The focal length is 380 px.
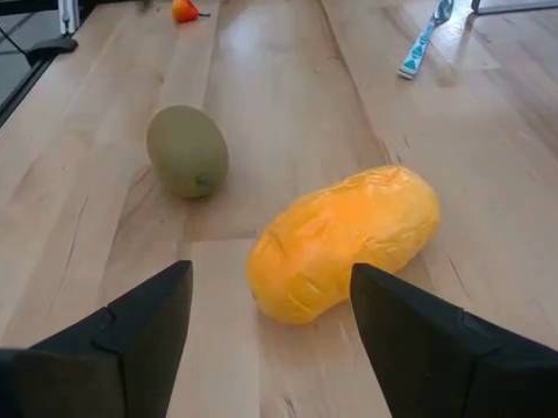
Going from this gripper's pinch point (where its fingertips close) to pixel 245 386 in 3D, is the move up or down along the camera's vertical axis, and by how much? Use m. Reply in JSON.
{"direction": "down", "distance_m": 0.061}

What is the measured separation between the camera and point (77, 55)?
1.434ft

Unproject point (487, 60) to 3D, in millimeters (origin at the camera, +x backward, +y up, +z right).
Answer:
(-368, 138, 193)

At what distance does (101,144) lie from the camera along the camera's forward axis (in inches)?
12.03

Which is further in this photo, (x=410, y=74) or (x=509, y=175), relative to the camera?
(x=410, y=74)

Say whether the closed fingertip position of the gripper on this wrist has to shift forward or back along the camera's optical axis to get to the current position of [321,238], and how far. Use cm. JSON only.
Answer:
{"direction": "forward", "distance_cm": 5.6}

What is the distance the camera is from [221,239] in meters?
0.229

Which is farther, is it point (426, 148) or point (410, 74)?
point (410, 74)

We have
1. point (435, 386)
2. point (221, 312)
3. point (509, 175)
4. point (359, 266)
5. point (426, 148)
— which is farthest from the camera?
point (426, 148)

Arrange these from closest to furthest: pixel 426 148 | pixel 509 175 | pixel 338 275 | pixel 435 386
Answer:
pixel 435 386 < pixel 338 275 < pixel 509 175 < pixel 426 148

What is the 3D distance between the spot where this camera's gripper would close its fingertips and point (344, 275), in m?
0.062

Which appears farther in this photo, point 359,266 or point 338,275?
point 338,275

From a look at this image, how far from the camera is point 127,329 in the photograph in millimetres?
63

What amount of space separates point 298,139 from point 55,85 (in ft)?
0.928

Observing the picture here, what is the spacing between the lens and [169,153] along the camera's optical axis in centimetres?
22.5

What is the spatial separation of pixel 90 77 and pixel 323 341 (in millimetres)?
373

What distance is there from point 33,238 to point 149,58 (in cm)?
26.4

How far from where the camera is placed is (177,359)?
88 millimetres

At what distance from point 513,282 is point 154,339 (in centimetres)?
19.6

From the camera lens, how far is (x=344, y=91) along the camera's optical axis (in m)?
0.344

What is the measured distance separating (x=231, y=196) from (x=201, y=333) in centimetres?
9.9

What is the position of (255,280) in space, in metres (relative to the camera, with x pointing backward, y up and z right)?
(-0.167, -0.032, -0.011)

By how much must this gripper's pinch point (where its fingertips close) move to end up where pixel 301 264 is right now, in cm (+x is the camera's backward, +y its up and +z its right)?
(-5.0, -0.4, 0.9)

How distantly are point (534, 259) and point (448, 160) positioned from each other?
87mm

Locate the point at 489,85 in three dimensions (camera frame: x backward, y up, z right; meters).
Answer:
(-0.339, 0.106, 0.180)

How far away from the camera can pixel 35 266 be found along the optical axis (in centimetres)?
21.9

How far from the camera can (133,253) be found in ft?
0.734
